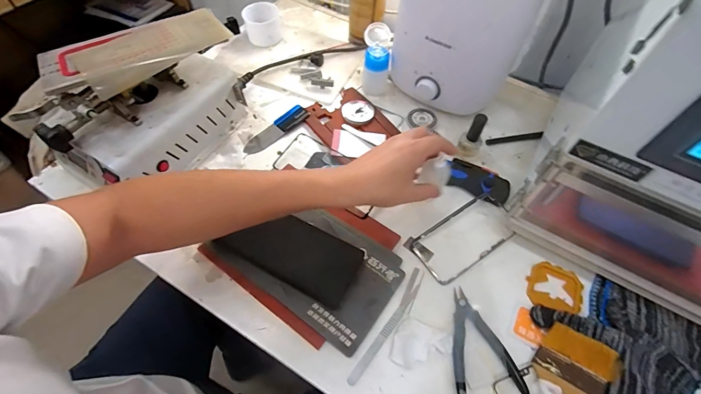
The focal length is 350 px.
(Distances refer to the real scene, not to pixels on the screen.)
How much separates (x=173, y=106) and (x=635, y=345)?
0.60 metres

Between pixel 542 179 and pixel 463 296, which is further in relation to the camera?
pixel 463 296

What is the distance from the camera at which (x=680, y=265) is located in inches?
15.22

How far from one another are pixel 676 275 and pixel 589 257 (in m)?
0.08

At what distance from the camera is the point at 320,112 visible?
1.894 ft

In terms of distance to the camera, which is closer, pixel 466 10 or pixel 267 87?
pixel 466 10

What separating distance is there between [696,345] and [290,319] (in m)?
0.46

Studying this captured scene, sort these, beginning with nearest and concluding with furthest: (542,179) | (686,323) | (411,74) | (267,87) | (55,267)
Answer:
(55,267)
(542,179)
(686,323)
(411,74)
(267,87)

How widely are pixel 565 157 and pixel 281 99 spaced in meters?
0.44

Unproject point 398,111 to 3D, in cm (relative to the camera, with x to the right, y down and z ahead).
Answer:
(8.0, -14.4, 59.1)

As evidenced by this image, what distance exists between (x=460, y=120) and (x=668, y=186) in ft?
1.04

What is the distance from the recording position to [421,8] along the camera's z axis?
473 millimetres

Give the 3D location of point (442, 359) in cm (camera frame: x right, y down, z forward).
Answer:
(9.9, 17.5, 37.8)

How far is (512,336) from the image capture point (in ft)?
1.31

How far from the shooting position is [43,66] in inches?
15.66

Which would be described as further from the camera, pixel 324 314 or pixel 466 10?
pixel 466 10

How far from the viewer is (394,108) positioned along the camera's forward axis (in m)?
0.59

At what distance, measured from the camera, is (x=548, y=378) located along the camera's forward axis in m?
0.36

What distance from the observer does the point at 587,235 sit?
1.383ft

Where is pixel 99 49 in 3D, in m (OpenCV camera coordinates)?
(-0.297, -0.175, 0.417)

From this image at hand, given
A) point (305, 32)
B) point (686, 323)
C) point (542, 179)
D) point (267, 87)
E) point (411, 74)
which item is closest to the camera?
point (542, 179)

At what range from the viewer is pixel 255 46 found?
66.8 centimetres

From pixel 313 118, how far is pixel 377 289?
0.29 meters
